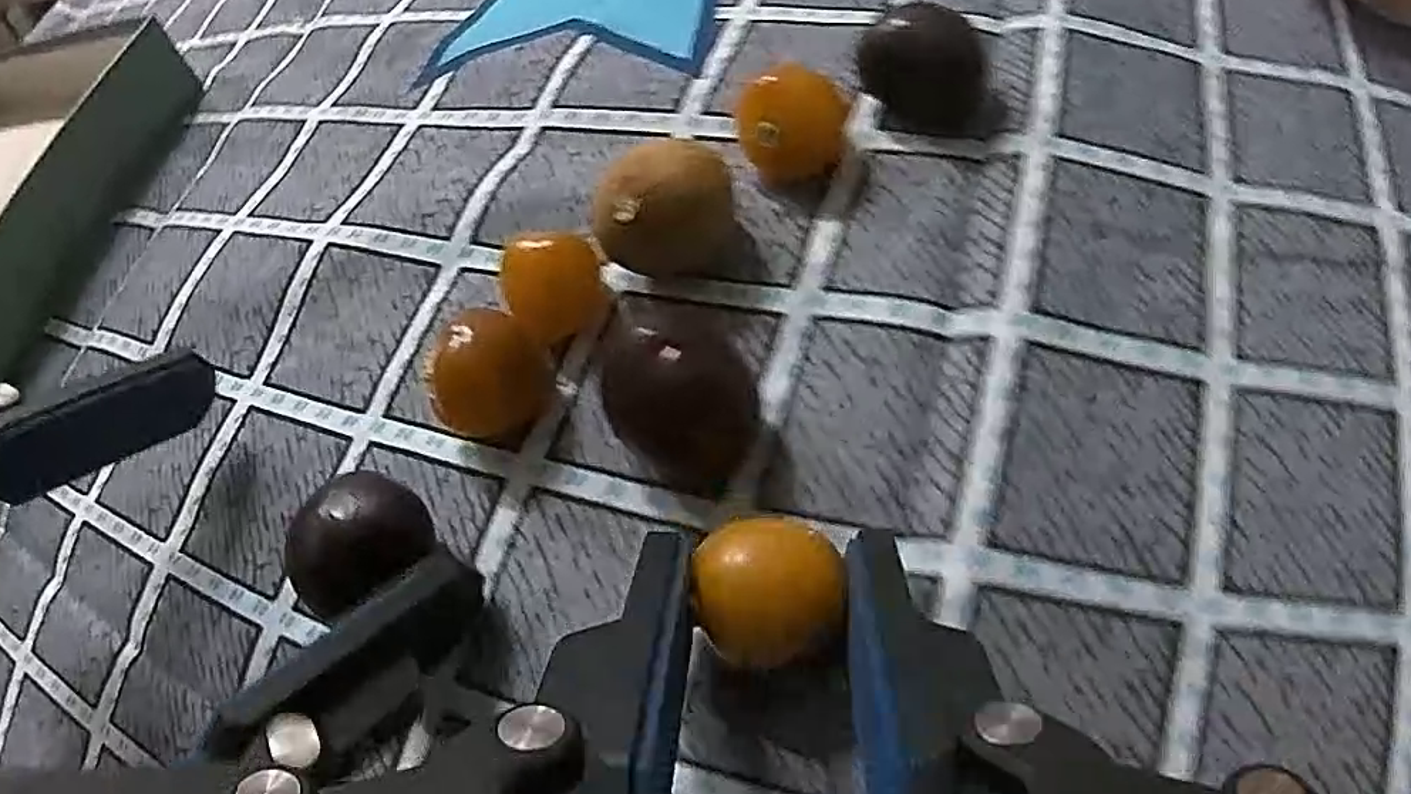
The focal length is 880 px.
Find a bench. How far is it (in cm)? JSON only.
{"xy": [1283, 396], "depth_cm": 13.2}
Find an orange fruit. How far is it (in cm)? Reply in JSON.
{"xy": [771, 591], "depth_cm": 10.9}
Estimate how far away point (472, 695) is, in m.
0.129
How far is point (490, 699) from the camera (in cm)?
12.8
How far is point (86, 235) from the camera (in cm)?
21.5
